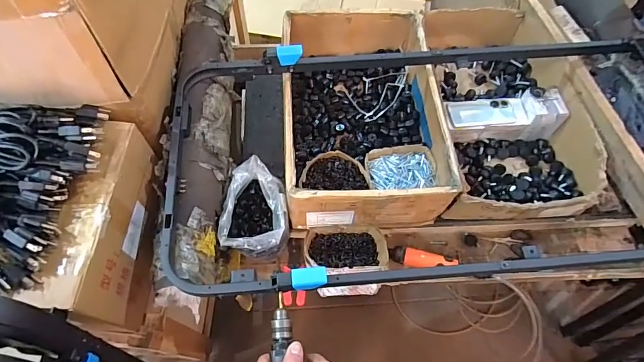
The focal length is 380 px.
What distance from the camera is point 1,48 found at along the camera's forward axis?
0.569 metres

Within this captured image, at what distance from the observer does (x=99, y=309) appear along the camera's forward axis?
2.012 feet

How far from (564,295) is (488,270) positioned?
3.599 feet

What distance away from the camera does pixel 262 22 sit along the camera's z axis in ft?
6.814

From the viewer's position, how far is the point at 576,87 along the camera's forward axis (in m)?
0.931

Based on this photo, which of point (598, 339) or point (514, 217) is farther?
point (598, 339)

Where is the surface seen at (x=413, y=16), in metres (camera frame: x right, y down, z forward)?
(0.230, -0.414, 0.972)

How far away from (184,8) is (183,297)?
26.72 inches

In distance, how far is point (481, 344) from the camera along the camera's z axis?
124.9cm

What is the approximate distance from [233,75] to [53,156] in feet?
1.247

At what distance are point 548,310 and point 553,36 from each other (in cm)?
102.8

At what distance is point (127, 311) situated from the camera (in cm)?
70.4

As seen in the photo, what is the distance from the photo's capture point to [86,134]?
2.040 feet

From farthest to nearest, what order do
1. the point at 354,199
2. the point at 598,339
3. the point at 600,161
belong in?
the point at 598,339, the point at 600,161, the point at 354,199

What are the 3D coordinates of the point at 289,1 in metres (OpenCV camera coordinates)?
(-0.184, -0.999, 2.120)

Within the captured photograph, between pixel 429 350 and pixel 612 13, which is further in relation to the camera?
pixel 429 350

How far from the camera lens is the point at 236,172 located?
785mm

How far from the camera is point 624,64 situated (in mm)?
933

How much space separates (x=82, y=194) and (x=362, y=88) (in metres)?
0.715

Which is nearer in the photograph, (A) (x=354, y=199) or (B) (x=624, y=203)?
(A) (x=354, y=199)

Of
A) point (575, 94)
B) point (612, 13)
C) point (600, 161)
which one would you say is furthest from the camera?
point (612, 13)

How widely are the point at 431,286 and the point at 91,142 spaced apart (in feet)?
3.954

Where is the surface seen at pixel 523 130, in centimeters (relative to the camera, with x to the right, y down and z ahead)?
(50.7, -12.7, 98.3)
